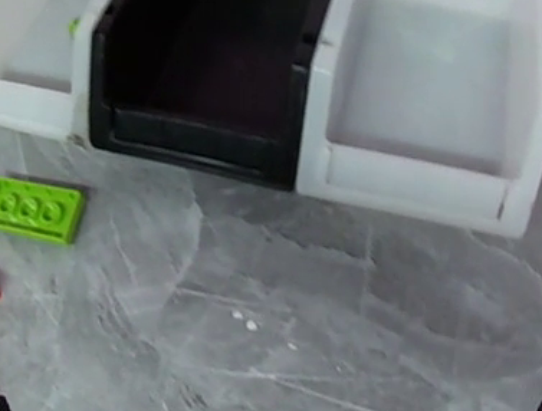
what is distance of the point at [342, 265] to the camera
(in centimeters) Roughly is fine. approx. 32 cm
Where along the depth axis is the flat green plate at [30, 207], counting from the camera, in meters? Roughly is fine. approx. 0.34 m
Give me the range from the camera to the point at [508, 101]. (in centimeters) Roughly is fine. approx. 34 cm
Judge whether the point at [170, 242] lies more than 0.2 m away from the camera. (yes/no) yes
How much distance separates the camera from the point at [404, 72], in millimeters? approx. 366 mm
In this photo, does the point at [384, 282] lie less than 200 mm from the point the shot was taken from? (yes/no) no
